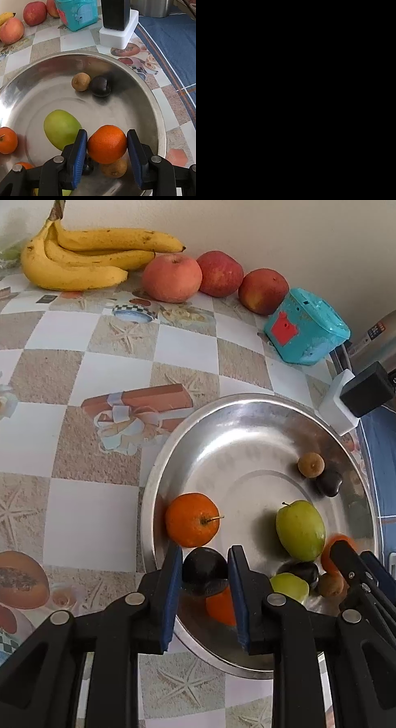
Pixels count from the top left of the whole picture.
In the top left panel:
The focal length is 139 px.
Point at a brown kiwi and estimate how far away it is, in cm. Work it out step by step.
Position in the image: (80, 82)
Endpoints: (77, 91), (84, 72)
Size in the image = √((84 − 77)² + (91 − 72)²) = 20 px
Actual size ≈ 2.7 cm
Distance from the camera = focal length × actual size ÷ size in the image = 139 × 2.7 ÷ 20 = 18.8 cm
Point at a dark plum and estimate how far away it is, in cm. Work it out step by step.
Position in the image: (100, 86)
Endpoints: (95, 77), (104, 97)
Size in the image = √((104 − 95)² + (97 − 77)²) = 22 px
Actual size ≈ 2.9 cm
Distance from the camera = focal length × actual size ÷ size in the image = 139 × 2.9 ÷ 22 = 18.3 cm
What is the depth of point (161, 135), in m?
0.123
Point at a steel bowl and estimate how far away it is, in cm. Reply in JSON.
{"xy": [20, 87], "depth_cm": 18.5}
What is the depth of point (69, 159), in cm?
7.8
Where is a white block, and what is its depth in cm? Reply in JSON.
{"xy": [114, 39], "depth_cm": 22.2}
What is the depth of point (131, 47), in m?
0.237
